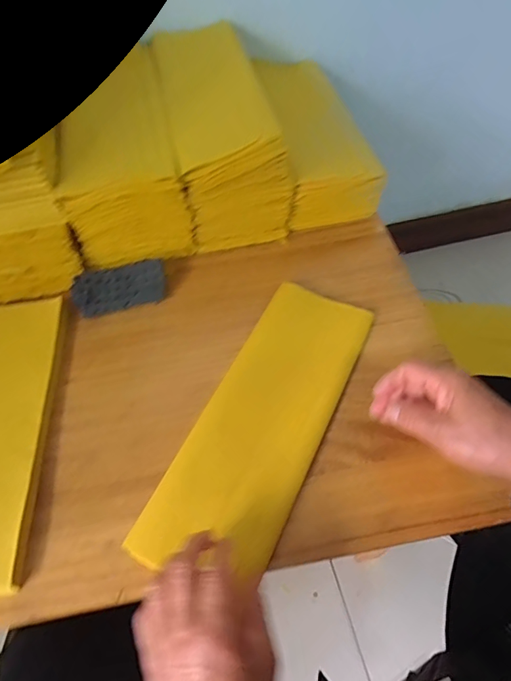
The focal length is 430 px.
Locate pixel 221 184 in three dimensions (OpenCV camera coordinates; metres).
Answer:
(-0.039, -0.175, 0.482)

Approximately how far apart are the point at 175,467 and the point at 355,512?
0.530 ft

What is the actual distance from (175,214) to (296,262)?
0.154 m

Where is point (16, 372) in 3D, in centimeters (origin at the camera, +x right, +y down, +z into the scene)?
(-26.1, 3.5, 47.0)

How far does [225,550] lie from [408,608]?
0.580m

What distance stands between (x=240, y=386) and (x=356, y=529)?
0.163m

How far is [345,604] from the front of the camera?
72.8 cm

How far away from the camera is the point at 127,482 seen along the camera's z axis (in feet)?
1.317

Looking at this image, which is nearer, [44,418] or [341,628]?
[44,418]

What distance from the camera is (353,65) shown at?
52.32 inches

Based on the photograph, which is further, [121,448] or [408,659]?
[408,659]

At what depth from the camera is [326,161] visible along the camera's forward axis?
2.051 feet

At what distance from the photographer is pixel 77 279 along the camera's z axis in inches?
20.18

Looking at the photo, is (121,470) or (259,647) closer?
(259,647)

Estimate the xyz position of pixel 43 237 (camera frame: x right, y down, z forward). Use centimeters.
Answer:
(-23.6, -11.5, 47.7)

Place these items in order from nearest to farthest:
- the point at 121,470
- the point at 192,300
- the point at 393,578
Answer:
1. the point at 121,470
2. the point at 192,300
3. the point at 393,578

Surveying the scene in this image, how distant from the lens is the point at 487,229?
1.171 metres

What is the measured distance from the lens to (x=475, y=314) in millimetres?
922

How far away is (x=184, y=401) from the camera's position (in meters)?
0.442

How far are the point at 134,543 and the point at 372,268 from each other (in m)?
0.385

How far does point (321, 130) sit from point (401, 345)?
350 millimetres

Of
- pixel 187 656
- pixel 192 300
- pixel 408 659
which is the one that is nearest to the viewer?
pixel 187 656

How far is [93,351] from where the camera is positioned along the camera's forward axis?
0.481m
